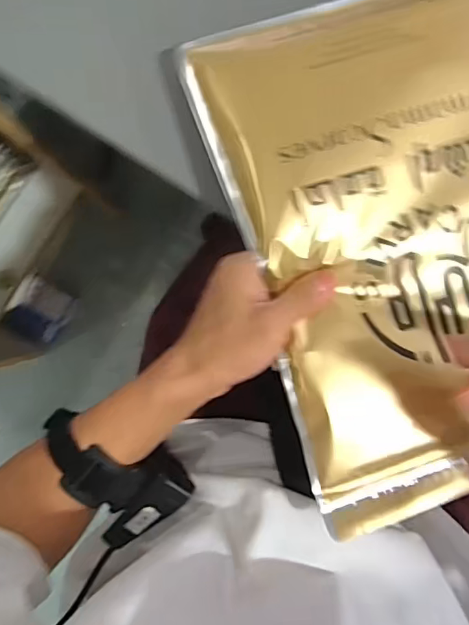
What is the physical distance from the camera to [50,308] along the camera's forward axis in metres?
1.037

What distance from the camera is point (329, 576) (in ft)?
1.168

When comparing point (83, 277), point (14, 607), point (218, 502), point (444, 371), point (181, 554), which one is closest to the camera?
point (14, 607)

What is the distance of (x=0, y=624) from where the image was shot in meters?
0.234

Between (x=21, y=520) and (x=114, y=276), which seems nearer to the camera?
(x=21, y=520)

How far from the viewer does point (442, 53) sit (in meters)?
0.353

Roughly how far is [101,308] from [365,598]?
0.827 m

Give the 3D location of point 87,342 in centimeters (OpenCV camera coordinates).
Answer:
(-31.2, 6.4, 108.1)

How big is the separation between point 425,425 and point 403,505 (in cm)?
6.1

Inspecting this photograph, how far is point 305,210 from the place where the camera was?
337 millimetres

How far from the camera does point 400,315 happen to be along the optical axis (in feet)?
1.180

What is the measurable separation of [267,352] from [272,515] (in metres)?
0.127

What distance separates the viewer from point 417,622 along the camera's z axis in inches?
13.62

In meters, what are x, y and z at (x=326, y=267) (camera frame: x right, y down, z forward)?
(0.064, -0.031, 0.346)

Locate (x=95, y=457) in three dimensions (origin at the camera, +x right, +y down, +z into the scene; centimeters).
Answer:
(-9.1, 9.5, 33.3)

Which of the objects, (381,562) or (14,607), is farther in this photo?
(381,562)

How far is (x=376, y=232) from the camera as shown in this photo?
1.142ft

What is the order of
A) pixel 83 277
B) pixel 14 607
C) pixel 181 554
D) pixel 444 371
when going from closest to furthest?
1. pixel 14 607
2. pixel 181 554
3. pixel 444 371
4. pixel 83 277

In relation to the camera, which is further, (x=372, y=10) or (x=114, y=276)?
(x=114, y=276)

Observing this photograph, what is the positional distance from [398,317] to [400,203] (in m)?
0.080

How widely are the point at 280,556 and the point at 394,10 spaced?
1.292 ft

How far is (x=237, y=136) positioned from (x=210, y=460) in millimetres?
276

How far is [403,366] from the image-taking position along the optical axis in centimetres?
35.3
